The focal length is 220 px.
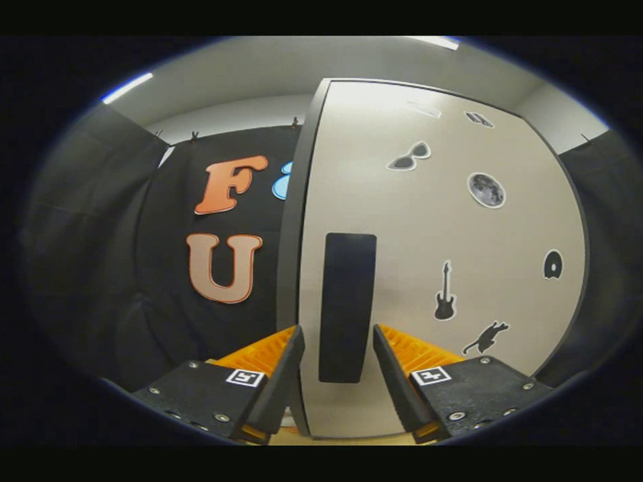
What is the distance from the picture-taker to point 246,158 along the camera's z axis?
2.617ft

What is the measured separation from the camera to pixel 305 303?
0.535ft

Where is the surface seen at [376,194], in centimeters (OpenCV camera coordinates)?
(4.7, -4.5, 17.3)

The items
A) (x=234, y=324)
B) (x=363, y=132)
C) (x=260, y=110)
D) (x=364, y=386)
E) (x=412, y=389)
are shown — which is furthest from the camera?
(x=260, y=110)

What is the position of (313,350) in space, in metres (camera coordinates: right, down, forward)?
(-0.008, 0.102, 0.154)

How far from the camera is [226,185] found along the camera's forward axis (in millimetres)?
775

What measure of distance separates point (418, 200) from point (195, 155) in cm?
105.6

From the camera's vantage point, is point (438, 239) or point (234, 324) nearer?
point (438, 239)

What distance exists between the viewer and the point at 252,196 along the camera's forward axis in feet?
2.52

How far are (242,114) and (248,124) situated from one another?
0.14 m

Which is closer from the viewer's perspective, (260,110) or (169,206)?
(169,206)

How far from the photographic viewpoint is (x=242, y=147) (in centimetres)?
81.6

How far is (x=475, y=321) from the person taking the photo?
0.14 metres

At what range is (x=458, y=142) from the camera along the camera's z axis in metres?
0.17

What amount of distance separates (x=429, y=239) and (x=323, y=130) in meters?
0.16

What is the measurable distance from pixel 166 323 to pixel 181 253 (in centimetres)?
37.3

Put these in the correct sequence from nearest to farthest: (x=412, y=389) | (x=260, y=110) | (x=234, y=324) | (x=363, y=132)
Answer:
(x=412, y=389) → (x=363, y=132) → (x=234, y=324) → (x=260, y=110)

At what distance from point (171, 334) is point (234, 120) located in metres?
1.48

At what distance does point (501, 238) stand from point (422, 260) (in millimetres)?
92

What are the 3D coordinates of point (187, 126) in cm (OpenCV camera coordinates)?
(-104.3, -99.4, 114.7)

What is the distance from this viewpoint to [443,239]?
15.8 centimetres

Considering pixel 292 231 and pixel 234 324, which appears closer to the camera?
pixel 292 231

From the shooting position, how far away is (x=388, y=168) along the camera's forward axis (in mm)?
177
